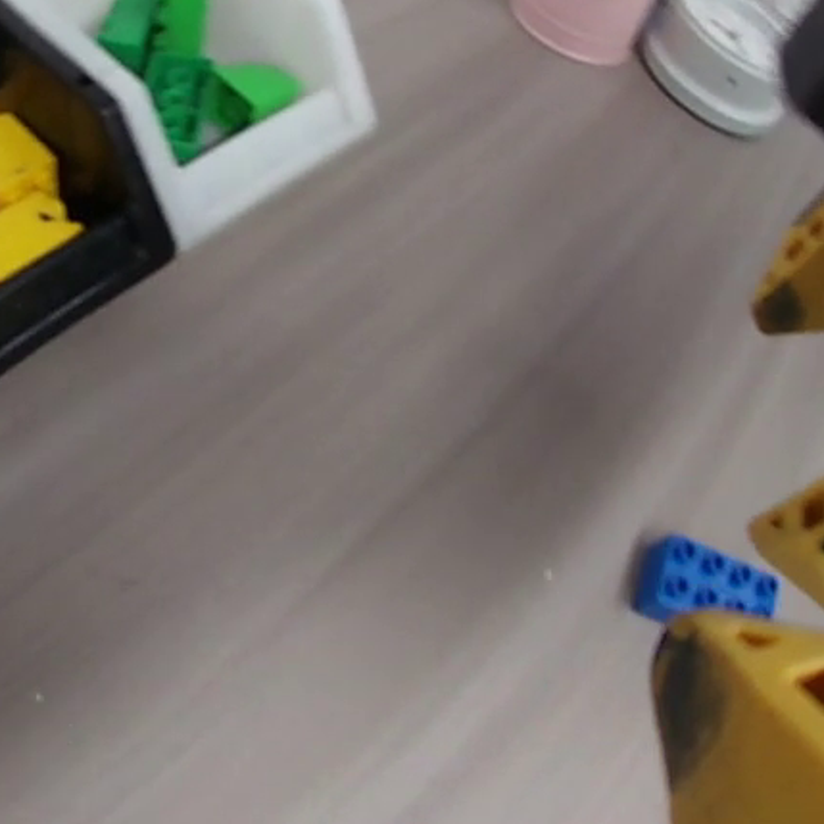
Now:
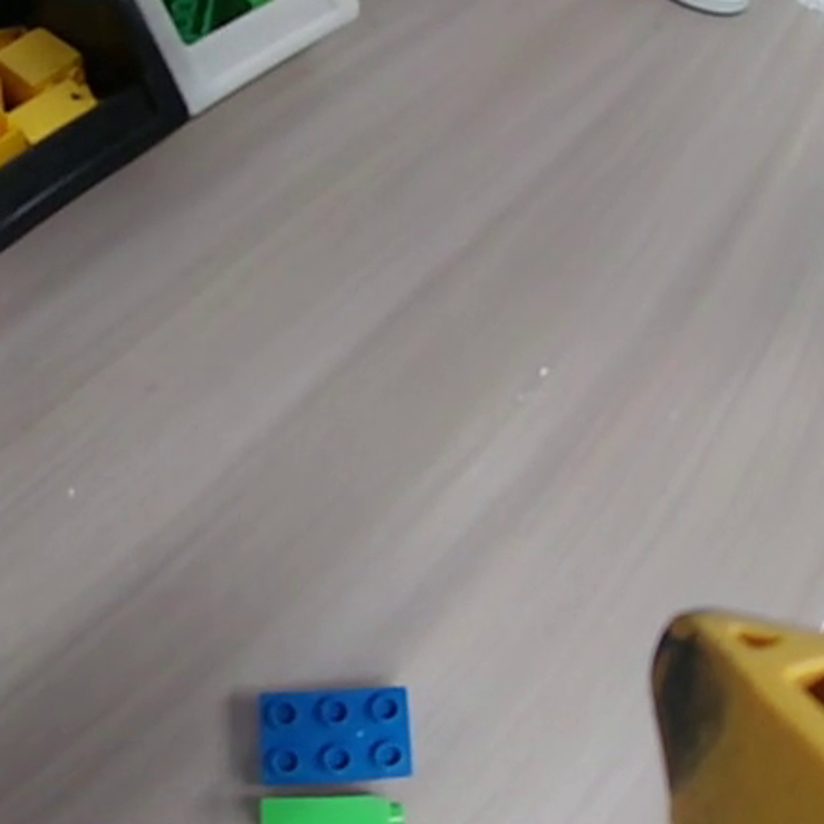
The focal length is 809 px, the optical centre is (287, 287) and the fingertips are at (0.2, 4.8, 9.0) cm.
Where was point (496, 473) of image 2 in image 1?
[493, 688]
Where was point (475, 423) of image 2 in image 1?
[475, 634]
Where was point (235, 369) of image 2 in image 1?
[221, 567]
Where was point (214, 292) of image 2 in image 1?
[197, 473]
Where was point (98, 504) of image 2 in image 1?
[68, 711]
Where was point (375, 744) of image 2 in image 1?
out of view
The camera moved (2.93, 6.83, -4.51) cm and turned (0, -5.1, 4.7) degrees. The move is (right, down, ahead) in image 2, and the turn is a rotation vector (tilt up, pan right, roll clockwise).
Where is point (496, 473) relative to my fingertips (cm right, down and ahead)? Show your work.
In image 1: (493, 688)
Lens distortion: too large to triangulate
Depth by eye ≈ 29.7 cm
Right of the camera ≈ 8.0 cm
Down from the camera ≈ 7.2 cm
From the fingertips = (right, down, depth) − fingertips = (8.0, 7.2, 29.7) − (0.2, 4.8, 9.0) = (7.8, 2.4, 20.7) cm
Between the fingers? no
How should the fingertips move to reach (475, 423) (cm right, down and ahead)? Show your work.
In image 1: (475, 634)
Lens distortion: too large to triangulate
Depth by eye ≈ 31.0 cm
Right of the camera ≈ 7.4 cm
Down from the camera ≈ 5.4 cm
From the fingertips = (right, down, depth) − fingertips = (7.4, 5.4, 31.0) − (0.2, 4.8, 9.0) = (7.2, 0.6, 22.0) cm
Between the fingers? no
